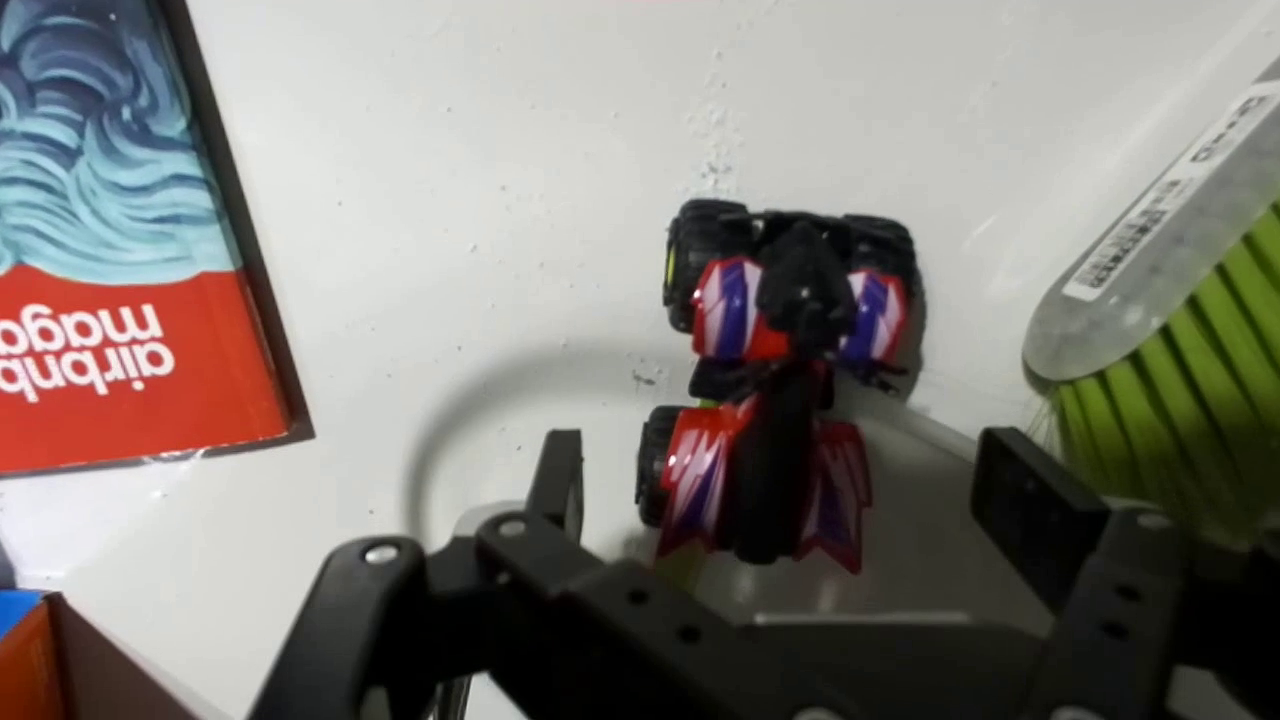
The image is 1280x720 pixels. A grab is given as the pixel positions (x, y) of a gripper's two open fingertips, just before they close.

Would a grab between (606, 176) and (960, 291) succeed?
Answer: Yes

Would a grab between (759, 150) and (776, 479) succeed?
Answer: No

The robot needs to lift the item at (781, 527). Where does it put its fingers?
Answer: [[615, 345], [910, 382]]

